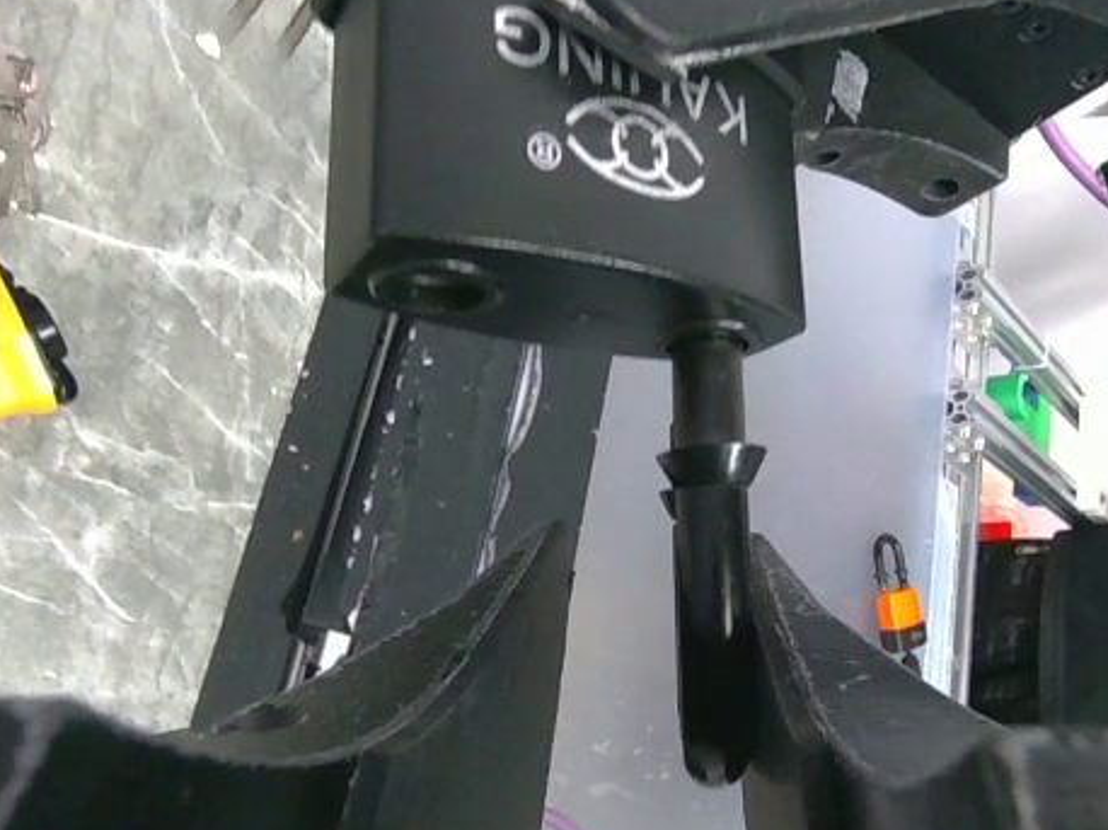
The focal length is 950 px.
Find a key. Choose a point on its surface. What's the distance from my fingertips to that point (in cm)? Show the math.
Where the fingertips would meet: at (650, 552), depth: about 14.9 cm
Key: at (10, 129), depth: about 30.6 cm
Forward = object depth - fingertip depth = 30.6 - 14.9 = 15.7 cm
Right of the fingertips: about -21.6 cm
Down from the fingertips: about -11.9 cm
Total distance = sqrt(forward^2 + right^2 + down^2) = sqrt(15.7^2 + (-21.6)^2 + (-11.9)^2) = 29.2 cm
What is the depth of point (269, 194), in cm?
37.2
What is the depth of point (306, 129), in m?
0.386
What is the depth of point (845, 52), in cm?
16.6
